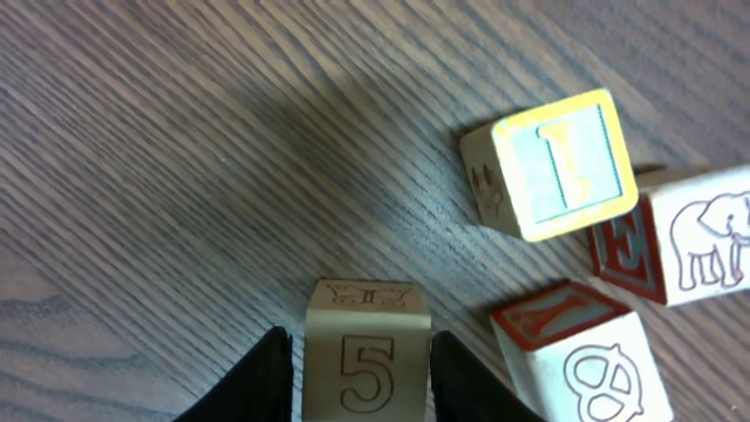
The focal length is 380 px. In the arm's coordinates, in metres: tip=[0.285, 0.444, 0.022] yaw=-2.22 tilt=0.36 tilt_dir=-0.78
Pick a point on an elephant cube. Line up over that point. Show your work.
Elephant cube: at (703, 239)
Spot straight below the gripper: (370, 349)
Gap right in the image ≈ 0.079 m
Gap up in the image ≈ 0.028 m
Image right, in the arm's axes = (cos(yaw), sin(yaw)) = (cos(-2.22), sin(-2.22)) = (-0.605, -0.797)
Image up, in the arm's axes = (-sin(yaw), cos(yaw)) = (0.797, -0.605)
Move = gap right × image right + gap up × image up = 0.079 × (-0.605, -0.797) + 0.028 × (0.797, -0.605) = (-0.025, -0.080) m
New position = tip + move = (0.285, 0.444) + (-0.025, -0.080) = (0.260, 0.364) m
Distance to move = √((-0.025)² + (-0.080)²) = 0.084 m
Lined up to begin with (within 0.02 m)? 0.084 ≥ 0.02, so no
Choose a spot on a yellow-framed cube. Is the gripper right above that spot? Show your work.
Yellow-framed cube: at (563, 164)
Spot straight below the gripper: (370, 349)
Gap right in the image ≈ 0.044 m
Gap up in the image ≈ 0.046 m
Image right, in the arm's axes = (cos(yaw), sin(yaw)) = (cos(-2.22), sin(-2.22)) = (-0.605, -0.797)
Image up, in the arm's axes = (-sin(yaw), cos(yaw)) = (0.797, -0.605)
Move = gap right × image right + gap up × image up = 0.044 × (-0.605, -0.797) + 0.046 × (0.797, -0.605) = (0.010, -0.063) m
New position = tip + move = (0.285, 0.444) + (0.010, -0.063) = (0.295, 0.381) m
Distance to move = √(0.010² + (-0.063)²) = 0.064 m
Lined up (within 0.02 m)? 0.064 ≥ 0.02, so no
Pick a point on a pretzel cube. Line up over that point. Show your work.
Pretzel cube: at (586, 363)
Spot straight below the gripper: (370, 349)
Gap right in the image ≈ 0.052 m
Gap up in the image ≈ -0.002 m
Image right, in the arm's axes = (cos(yaw), sin(yaw)) = (cos(-2.22), sin(-2.22)) = (-0.605, -0.797)
Image up, in the arm's axes = (-sin(yaw), cos(yaw)) = (0.797, -0.605)
Move = gap right × image right + gap up × image up = 0.052 × (-0.605, -0.797) + (-0.002) × (0.797, -0.605) = (-0.033, -0.040) m
New position = tip + move = (0.285, 0.444) + (-0.033, -0.040) = (0.252, 0.404) m
Distance to move = √((-0.033)² + (-0.040)²) = 0.052 m
Lined up to begin with (within 0.02 m)? 0.052 ≥ 0.02, so no
